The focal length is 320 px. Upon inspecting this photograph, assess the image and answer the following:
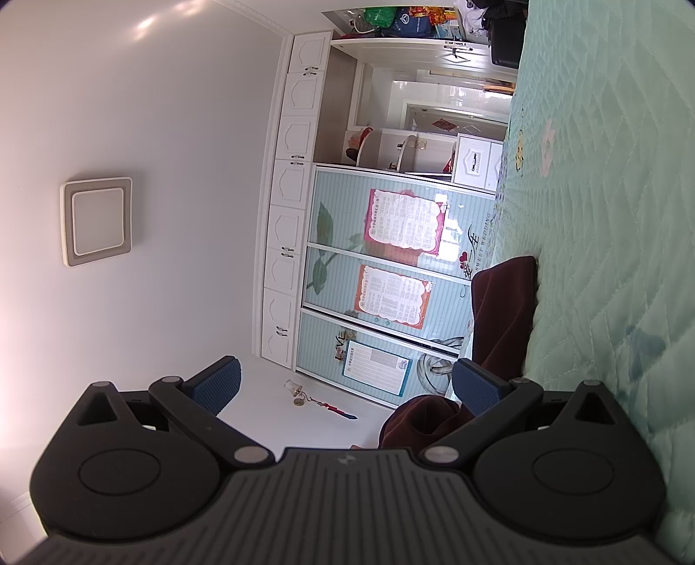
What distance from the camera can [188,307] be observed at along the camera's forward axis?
248.5cm

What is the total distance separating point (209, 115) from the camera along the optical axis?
6.998ft

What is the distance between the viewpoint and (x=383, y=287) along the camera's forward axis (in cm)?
278.6

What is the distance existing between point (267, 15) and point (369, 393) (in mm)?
3676

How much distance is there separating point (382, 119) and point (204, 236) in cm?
215.8

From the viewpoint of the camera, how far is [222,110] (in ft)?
7.312

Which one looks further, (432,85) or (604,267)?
(432,85)

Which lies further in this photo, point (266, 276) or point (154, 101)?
point (266, 276)

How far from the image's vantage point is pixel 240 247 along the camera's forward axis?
114.32 inches

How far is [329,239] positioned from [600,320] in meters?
2.810

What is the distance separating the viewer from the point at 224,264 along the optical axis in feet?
9.067

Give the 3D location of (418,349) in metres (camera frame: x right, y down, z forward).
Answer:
(0.617, 0.582, 2.755)

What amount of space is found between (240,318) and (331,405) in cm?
123.9

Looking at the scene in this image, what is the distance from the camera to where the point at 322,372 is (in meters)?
3.238

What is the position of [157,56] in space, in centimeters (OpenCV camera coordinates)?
(-128.4, -152.5, 150.2)

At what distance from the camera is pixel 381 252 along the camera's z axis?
8.885ft

